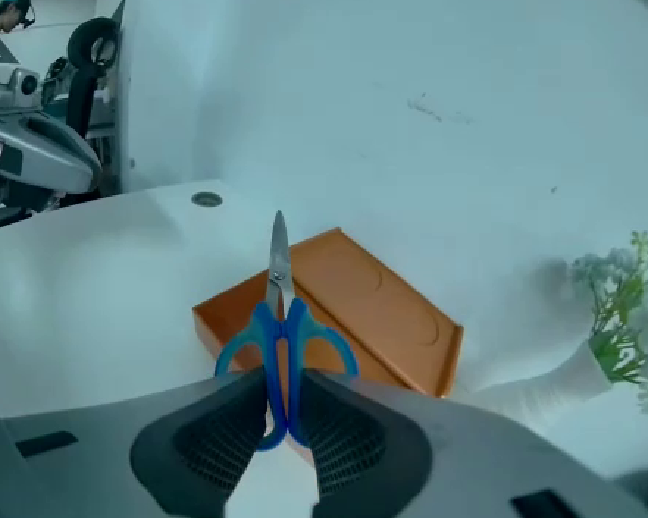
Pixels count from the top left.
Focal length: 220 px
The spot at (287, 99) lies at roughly 36.1 centimetres from the camera.
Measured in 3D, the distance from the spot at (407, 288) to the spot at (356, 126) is 26.1 centimetres.
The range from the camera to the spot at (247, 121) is 43.5 centimetres.
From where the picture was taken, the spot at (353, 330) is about 25.6 centimetres away.
